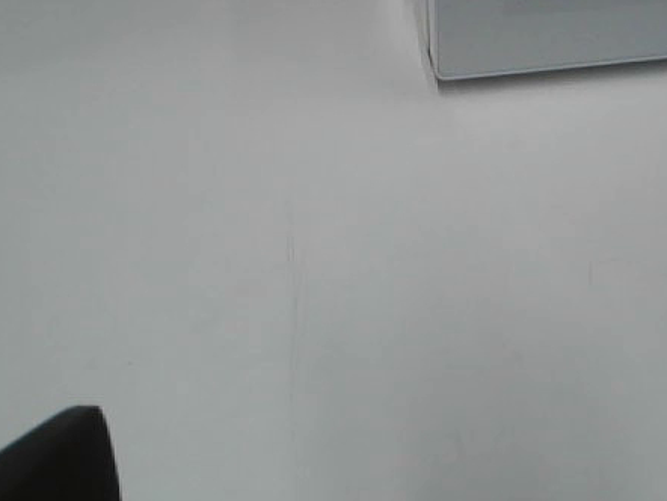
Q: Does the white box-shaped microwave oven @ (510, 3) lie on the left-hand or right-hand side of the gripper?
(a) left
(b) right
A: (b) right
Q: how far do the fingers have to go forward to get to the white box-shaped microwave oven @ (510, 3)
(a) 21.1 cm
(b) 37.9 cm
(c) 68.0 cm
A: (b) 37.9 cm
